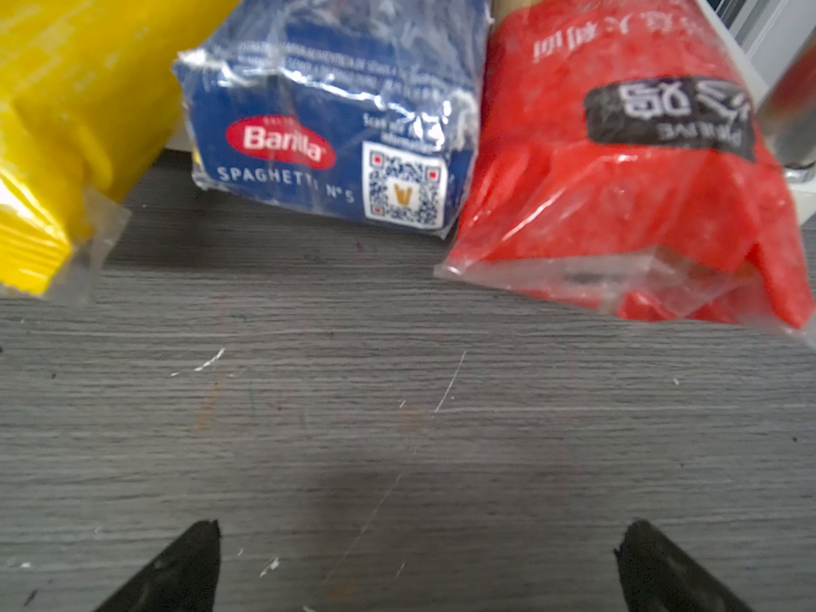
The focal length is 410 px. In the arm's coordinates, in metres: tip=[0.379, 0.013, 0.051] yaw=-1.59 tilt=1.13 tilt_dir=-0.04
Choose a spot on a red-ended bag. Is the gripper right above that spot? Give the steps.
Red-ended bag: at (625, 143)
Going straight down, the gripper lands at: (412, 568)
Error right in the image ≈ 0.037 m
Error up in the image ≈ 0.054 m
Image right, in the arm's axes = (cos(yaw), sin(yaw)) = (cos(-1.59), sin(-1.59)) = (-0.019, -1.000)
Image up, in the arm's axes = (-sin(yaw), cos(yaw)) = (1.000, -0.019)
Move = error right × image right + error up × image up = 0.037 × (-0.019, -1.000) + 0.054 × (1.000, -0.019) = (0.053, -0.038) m
Target = tip + move = (0.379, 0.013) + (0.053, -0.038) = (0.432, -0.025) m
Distance to move = √(0.053² + (-0.038)²) = 0.065 m
Lined up (within 0.02 m)? 0.065 ≥ 0.02, so no
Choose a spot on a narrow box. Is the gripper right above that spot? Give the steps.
Narrow box: at (332, 93)
Going straight down, the gripper lands at: (412, 568)
Error right in the image ≈ -0.021 m
Error up in the image ≈ 0.068 m
Image right, in the arm's axes = (cos(yaw), sin(yaw)) = (cos(-1.59), sin(-1.59)) = (-0.019, -1.000)
Image up, in the arm's axes = (-sin(yaw), cos(yaw)) = (1.000, -0.019)
Move = error right × image right + error up × image up = -0.021 × (-0.019, -1.000) + 0.068 × (1.000, -0.019) = (0.068, 0.020) m
Target = tip + move = (0.379, 0.013) + (0.068, 0.020) = (0.447, 0.033) m
Distance to move = √(0.068² + 0.020²) = 0.071 m
Lined up (within 0.02 m)? 0.071 ≥ 0.02, so no
